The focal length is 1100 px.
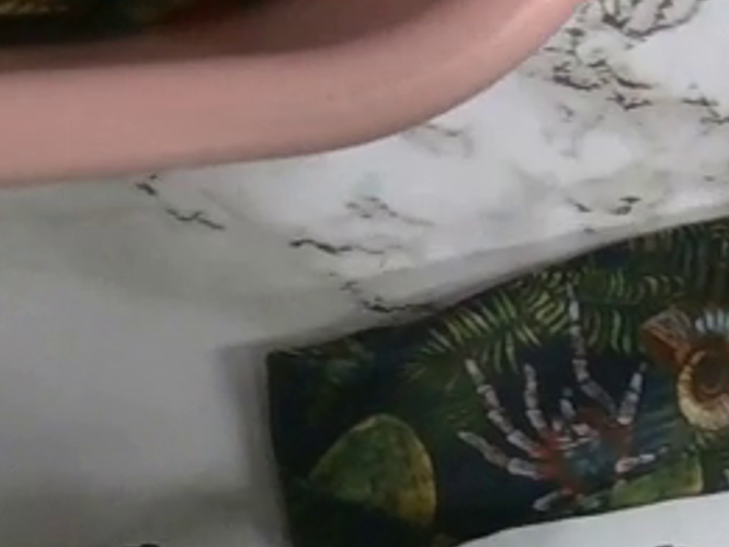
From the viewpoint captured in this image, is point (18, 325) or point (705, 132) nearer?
point (18, 325)

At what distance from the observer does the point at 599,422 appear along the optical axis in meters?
0.165

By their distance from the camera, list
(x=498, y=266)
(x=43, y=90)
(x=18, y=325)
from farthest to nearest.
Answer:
(x=498, y=266) → (x=18, y=325) → (x=43, y=90)

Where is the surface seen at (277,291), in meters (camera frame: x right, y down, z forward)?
(-0.012, 0.003, 0.156)

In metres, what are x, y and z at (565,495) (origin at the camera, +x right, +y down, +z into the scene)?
(0.032, 0.035, 0.168)

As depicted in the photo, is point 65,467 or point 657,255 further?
point 657,255

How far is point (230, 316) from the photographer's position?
15.4cm

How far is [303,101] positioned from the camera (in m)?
0.064

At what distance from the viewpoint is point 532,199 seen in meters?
0.167

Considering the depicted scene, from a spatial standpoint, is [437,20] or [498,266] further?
[498,266]

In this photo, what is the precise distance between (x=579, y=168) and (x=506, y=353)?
31 millimetres

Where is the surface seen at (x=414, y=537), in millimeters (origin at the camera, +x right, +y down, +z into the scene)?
(8, 40, 162)

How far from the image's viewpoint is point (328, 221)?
0.156m

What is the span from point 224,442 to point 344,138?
0.324 ft

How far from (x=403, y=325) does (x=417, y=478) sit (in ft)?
0.075

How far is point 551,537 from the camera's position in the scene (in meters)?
0.181

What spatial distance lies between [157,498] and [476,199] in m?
0.063

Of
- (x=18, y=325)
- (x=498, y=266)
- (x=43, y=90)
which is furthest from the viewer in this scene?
(x=498, y=266)

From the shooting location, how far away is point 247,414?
0.157 meters

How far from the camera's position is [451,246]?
16.4cm

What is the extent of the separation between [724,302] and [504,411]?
4.2 cm

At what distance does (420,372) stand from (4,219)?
59mm

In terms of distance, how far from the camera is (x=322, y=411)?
0.157 metres
